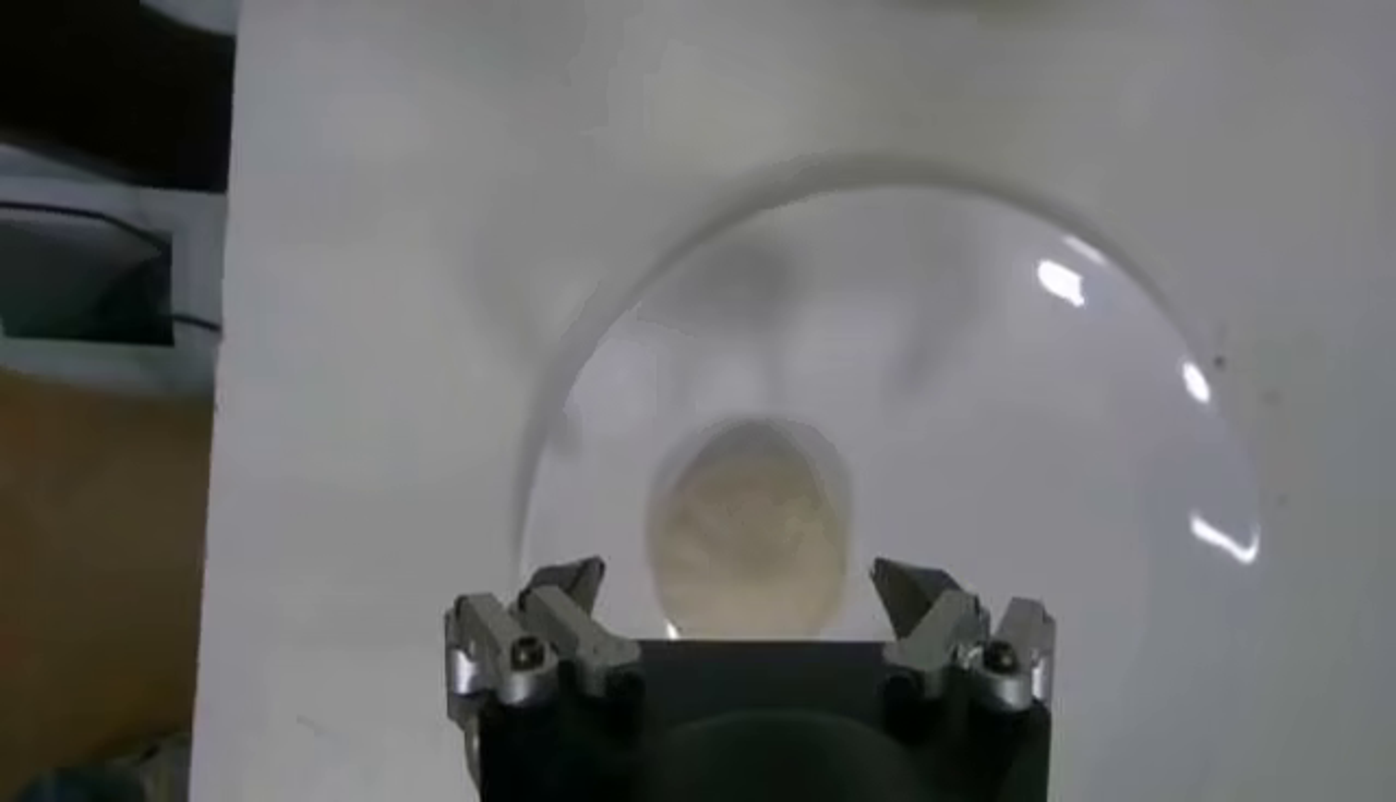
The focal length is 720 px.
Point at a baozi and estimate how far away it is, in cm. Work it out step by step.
Pixel: (749, 530)
Edge pixels: (648, 531), (847, 531)
Size in the image = 847 − 648 = 199 px
Actual size ≈ 8.6 cm
Depth = focal length × actual size / size in the image = 720 × 8.6 / 199 = 31.1 cm
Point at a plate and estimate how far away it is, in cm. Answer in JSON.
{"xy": [1026, 371], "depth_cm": 32.0}
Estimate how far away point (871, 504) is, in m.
0.31
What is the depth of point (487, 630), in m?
0.16
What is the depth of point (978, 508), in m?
0.32
